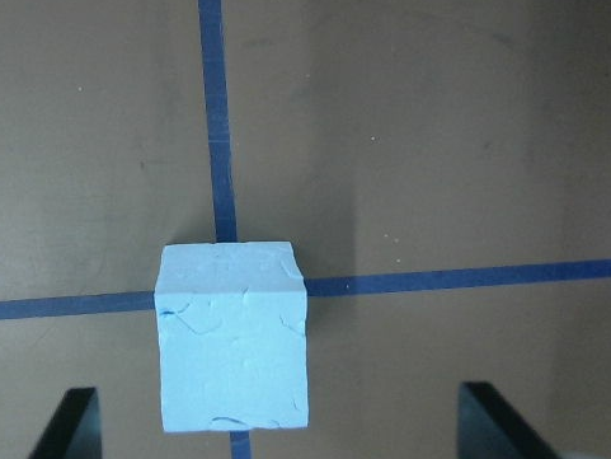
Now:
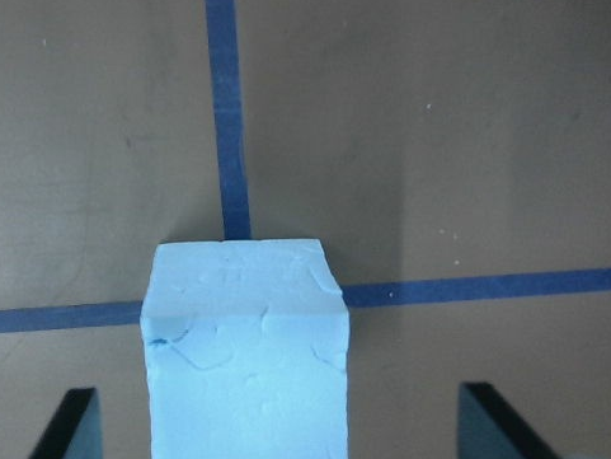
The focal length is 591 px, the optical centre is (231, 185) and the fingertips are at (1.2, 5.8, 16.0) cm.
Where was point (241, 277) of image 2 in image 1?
[229, 268]
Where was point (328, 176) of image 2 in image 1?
[296, 192]
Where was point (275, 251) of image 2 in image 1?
[255, 250]
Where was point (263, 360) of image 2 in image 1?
[244, 326]
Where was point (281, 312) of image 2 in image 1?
[258, 290]
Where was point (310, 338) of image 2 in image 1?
[279, 310]
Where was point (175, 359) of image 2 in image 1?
[180, 325]
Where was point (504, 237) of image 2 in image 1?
[435, 240]
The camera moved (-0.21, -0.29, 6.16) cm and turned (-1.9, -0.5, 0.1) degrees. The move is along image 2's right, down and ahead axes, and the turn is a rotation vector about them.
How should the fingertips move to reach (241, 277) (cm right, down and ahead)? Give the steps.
Match in image 1: (229, 268)
Lens distortion: small
Corrected for the turn = (229, 268) rotated by (1.9, 0.5, -0.1) degrees = (234, 248)
Parallax in y = 248 − 277 = -29 px
Pixels from centre = 248 − 185 = 63 px
Depth = (focal length × move down − pixels from centre × move ahead) / parallax = (591 × (-0.29) − 63 × 6.16) / (-29) = (-171.39 − 388.08) / (-29) = -559.47 / (-29) = 19.3 cm
Right of the camera = (x − centre x) × depth / focal length = (241 − 231) × 19.3 / 591 = 0.3 cm
Down from the camera = (y − centre y) × depth / focal length = (277 − 185) × 19.3 / 591 = 3.0 cm
From the fingertips = (right, down, depth) − fingertips = (0.3, 3.0, 19.3) − (1.2, 5.8, 16.0) = (-0.9, -2.8, 3.3) cm
Between the fingers? no
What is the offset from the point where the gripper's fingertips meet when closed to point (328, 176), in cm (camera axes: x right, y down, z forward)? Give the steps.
Match in image 1: (296, 192)
Lens distortion: small
Corrected for the turn = (296, 192) rotated by (1.9, 0.5, -0.1) degrees = (301, 172)
Parallax in x = 301 − 328 = -27 px
Pixels from centre = 301 − 231 = 70 px
Depth = (focal length × move right − pixels from centre × move ahead) / parallax = (591 × (-0.21) − 70 × 6.16) / (-27) = (-124.11 − 431.2) / (-27) = -555.31 / (-27) = 20.6 cm
Right of the camera = (x − centre x) × depth / focal length = (328 − 231) × 20.6 / 591 = 3.4 cm
Down from the camera = (y − centre y) × depth / focal length = (176 − 185) × 20.6 / 591 = -0.3 cm
From the fingertips = (right, down, depth) − fingertips = (3.4, -0.3, 20.6) − (1.2, 5.8, 16.0) = (2.2, -6.1, 4.6) cm
Between the fingers? no
